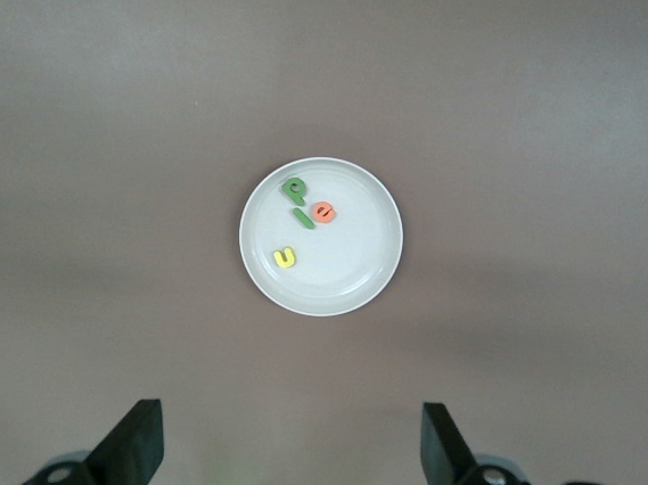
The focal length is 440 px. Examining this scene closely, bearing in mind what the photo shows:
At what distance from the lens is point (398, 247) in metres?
0.541

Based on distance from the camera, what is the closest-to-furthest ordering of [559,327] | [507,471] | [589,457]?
[507,471] < [559,327] < [589,457]

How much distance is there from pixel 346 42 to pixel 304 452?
553 mm

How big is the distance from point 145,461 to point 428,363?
0.516 m

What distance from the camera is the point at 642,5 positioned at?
0.494 metres

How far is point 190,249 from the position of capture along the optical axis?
1.855 ft

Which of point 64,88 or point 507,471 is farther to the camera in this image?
point 64,88

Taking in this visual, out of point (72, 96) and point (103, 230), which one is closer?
point (72, 96)

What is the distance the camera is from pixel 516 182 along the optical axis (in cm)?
54.1

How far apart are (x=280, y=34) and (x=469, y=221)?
317 mm

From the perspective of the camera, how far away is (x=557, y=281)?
570 mm

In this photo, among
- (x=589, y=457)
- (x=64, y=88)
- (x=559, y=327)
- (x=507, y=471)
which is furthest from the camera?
(x=589, y=457)

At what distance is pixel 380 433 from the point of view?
626 millimetres

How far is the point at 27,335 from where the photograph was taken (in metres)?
0.595

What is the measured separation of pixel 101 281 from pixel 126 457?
0.514 m

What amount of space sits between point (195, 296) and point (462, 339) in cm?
36.2

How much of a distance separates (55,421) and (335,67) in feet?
2.042

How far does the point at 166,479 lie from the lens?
0.649 meters

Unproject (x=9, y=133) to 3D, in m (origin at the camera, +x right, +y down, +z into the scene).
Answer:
(-0.381, -0.132, 0.533)

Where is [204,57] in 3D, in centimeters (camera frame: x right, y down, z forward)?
(-13.8, -21.4, 51.1)

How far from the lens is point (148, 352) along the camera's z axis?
60.0 centimetres

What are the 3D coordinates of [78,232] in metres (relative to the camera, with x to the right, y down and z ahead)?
(-0.314, -0.012, 0.561)

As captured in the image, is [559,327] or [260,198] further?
[559,327]
